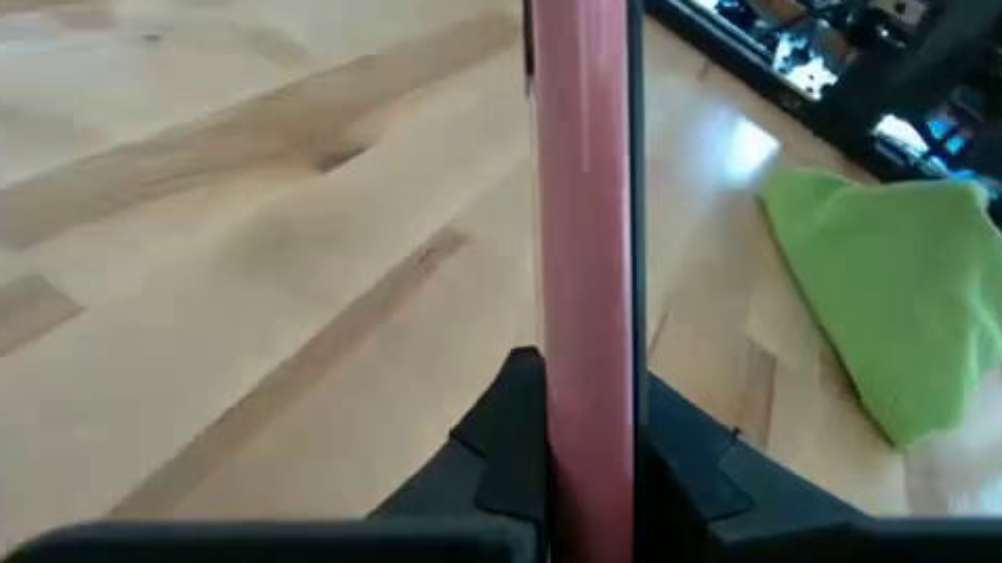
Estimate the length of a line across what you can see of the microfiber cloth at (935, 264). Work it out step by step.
Physical size ≈ 10.3 cm
Edges: (820, 322), (998, 233)
Apparent size = √((998 − 820)² + (322 − 233)²) = 199 px
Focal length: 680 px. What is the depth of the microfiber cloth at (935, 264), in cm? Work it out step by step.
Distance from the camera = focal length × physical size ÷ apparent size = 680 × 10.3 ÷ 199 = 35.2 cm
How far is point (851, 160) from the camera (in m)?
0.58
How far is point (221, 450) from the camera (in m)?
0.17
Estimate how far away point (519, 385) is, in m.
0.09
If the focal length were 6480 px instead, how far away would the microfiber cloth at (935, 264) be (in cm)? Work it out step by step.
Distance from the camera = focal length × physical size ÷ apparent size = 6480 × 10.3 ÷ 199 = 335.4 cm
